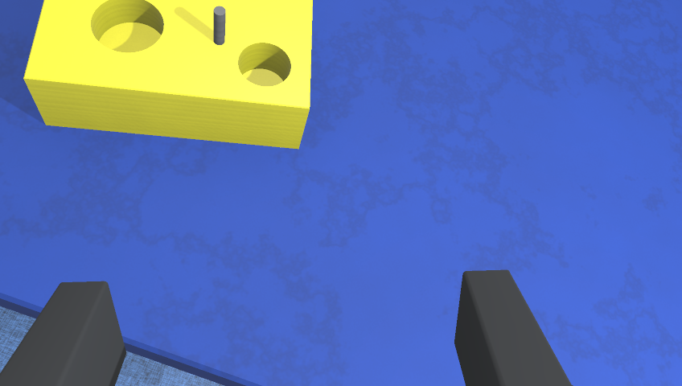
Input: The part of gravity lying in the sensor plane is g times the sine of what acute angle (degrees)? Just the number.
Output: 27
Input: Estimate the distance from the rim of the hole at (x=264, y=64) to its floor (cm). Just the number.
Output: 2.1
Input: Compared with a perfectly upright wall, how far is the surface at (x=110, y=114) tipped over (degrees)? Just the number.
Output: 0
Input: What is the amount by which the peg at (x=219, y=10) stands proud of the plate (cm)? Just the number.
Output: 2.1
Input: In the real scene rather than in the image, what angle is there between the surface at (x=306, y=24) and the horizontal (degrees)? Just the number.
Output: 0
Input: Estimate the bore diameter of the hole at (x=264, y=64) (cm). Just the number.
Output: 2.5
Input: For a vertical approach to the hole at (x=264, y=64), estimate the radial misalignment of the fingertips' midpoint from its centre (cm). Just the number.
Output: 14.6
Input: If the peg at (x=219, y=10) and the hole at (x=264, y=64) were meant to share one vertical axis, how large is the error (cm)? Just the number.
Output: 2.4
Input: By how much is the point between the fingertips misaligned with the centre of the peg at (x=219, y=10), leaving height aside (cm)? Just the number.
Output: 15.8
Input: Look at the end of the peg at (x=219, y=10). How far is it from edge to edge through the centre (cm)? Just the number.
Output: 0.5
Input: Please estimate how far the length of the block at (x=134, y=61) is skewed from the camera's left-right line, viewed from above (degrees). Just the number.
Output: 0
